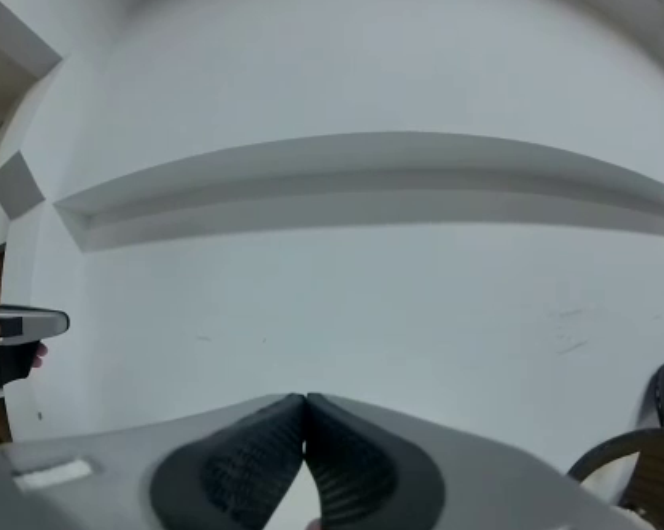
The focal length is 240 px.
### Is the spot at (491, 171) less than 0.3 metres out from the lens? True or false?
False.

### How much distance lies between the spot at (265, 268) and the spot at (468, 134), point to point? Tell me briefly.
From the spot at (265, 268) to the spot at (468, 134) it is 0.591 metres.

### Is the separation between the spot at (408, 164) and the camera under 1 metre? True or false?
True.

